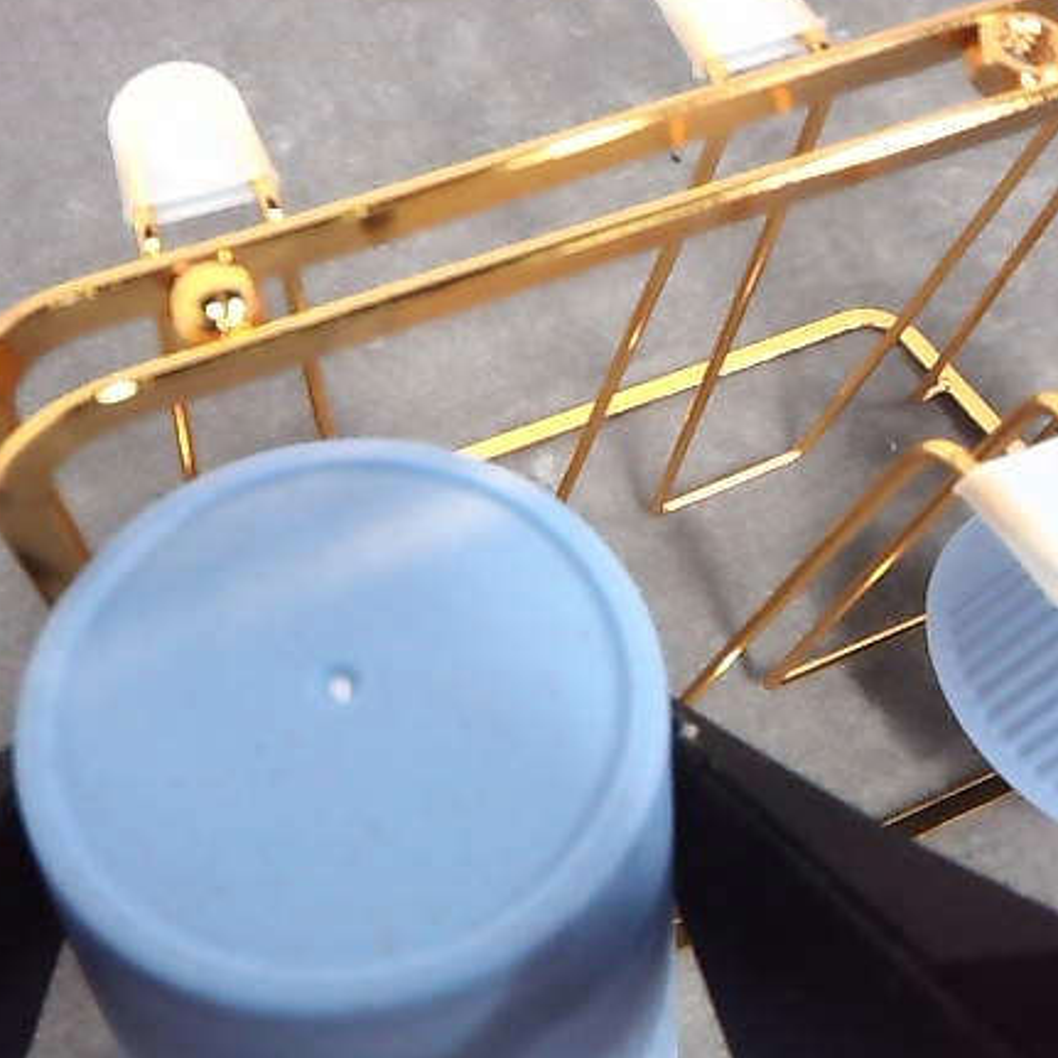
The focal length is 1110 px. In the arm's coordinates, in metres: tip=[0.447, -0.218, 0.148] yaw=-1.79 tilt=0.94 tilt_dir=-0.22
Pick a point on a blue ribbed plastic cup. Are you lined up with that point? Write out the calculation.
Blue ribbed plastic cup: at (344, 732)
Going straight down, the gripper lands at: (371, 739)
Gap right in the image ≈ -0.001 m
Gap up in the image ≈ -0.017 m
Image right, in the arm's axes = (cos(yaw), sin(yaw)) = (cos(-1.79), sin(-1.79)) = (-0.217, -0.976)
Image up, in the arm's axes = (-sin(yaw), cos(yaw)) = (0.976, -0.217)
Move = gap right * image right + gap up * image up = -0.001 * (-0.217, -0.976) + (-0.017) * (0.976, -0.217) = (-0.016, 0.005) m
New position = tip + move = (0.447, -0.218) + (-0.016, 0.005) = (0.431, -0.213) m
Distance to move = sqrt((-0.016)^2 + 0.005^2) = 0.017 m
Lined up (within 0.02 m)? 0.017 < 0.02, so yes
